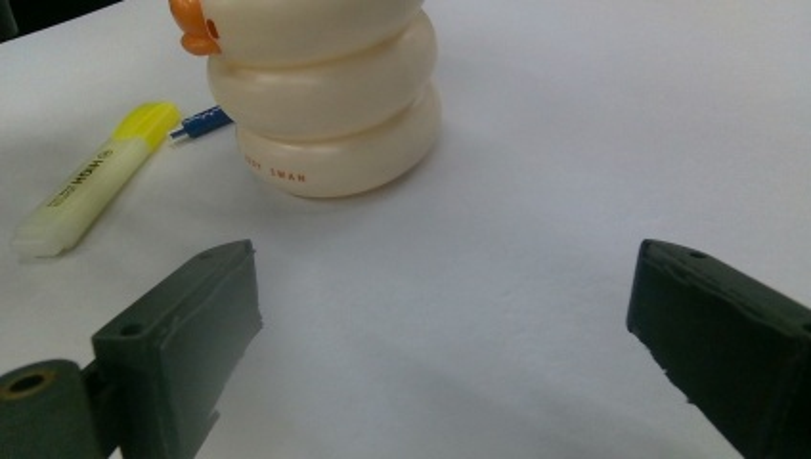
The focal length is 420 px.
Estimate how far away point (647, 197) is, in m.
0.174
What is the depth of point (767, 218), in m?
0.159
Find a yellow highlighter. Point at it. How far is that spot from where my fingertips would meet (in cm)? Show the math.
Where the fingertips would meet: pixel (437, 253), depth ~ 11.2 cm
Yellow highlighter: pixel (92, 180), depth ~ 20.7 cm
Ahead = object depth - fingertip depth = 20.7 - 11.2 = 9.5 cm
Right of the fingertips ~ -16.6 cm
Down from the fingertips ~ -3.1 cm
Distance = sqrt(ahead**2 + right**2 + down**2) = sqrt(9.5**2 + (-16.6)**2 + (-3.1)**2) = 19.4 cm
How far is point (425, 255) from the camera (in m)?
0.167
